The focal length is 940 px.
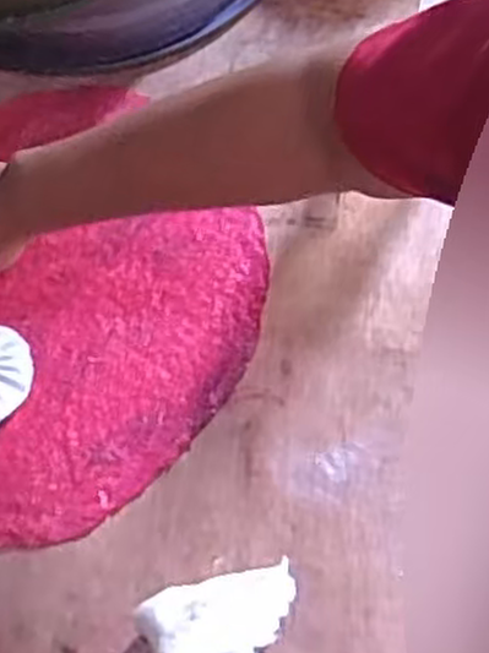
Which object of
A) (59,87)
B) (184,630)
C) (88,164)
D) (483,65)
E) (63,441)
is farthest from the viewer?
(59,87)

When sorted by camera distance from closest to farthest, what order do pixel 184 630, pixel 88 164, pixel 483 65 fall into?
pixel 483 65 < pixel 88 164 < pixel 184 630

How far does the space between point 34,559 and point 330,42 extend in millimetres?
463

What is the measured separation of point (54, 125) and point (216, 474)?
1.031ft

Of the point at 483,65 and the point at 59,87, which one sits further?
the point at 59,87

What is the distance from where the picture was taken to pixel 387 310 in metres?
0.69

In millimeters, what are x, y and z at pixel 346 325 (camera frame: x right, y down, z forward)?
(73, -4, 691)

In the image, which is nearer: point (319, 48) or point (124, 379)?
point (124, 379)

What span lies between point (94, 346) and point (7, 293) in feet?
0.26

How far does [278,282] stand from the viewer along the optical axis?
0.70 m

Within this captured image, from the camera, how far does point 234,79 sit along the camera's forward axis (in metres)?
0.49

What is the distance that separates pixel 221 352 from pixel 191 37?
280 millimetres

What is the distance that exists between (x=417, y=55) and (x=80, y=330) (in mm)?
384

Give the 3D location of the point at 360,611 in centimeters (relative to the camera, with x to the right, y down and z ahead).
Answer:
(6.9, 16.7, 61.9)

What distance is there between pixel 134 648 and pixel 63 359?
0.19 metres

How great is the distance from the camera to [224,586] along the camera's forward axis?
2.024 ft

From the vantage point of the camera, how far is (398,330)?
68.9cm

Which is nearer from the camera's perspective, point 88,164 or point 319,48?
point 88,164

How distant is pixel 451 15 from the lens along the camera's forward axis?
0.37 metres

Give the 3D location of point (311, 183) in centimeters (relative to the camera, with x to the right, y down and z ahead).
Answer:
(3.7, -7.8, 50.4)

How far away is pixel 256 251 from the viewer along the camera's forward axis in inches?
28.23

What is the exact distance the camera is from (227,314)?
27.45 inches

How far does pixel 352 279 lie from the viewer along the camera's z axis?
2.311ft
